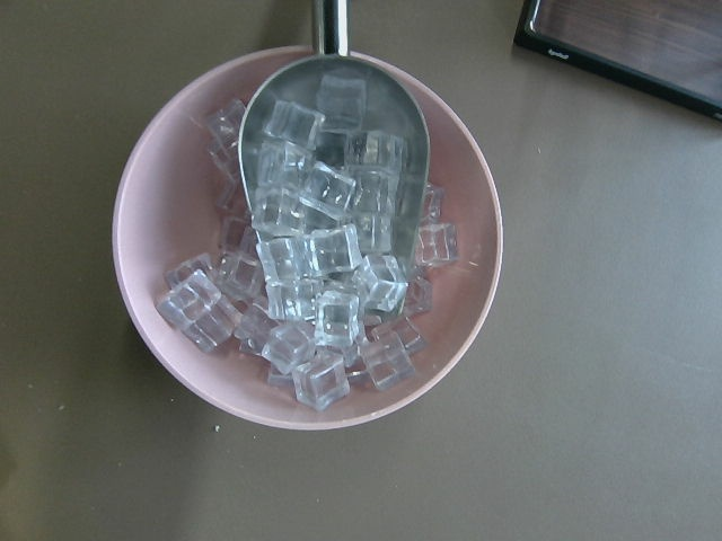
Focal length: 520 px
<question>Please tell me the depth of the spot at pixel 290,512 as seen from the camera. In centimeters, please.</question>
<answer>Approx. 35 centimeters.</answer>
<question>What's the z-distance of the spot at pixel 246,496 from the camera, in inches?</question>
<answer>Approx. 14 inches.</answer>
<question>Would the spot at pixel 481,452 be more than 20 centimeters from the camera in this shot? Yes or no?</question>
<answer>Yes.</answer>
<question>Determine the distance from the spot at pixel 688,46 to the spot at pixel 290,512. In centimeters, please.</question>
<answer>Approx. 47 centimeters.</answer>
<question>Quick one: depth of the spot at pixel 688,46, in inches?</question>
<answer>Approx. 16 inches.</answer>
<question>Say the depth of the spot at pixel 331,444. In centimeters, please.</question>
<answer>Approx. 36 centimeters.</answer>
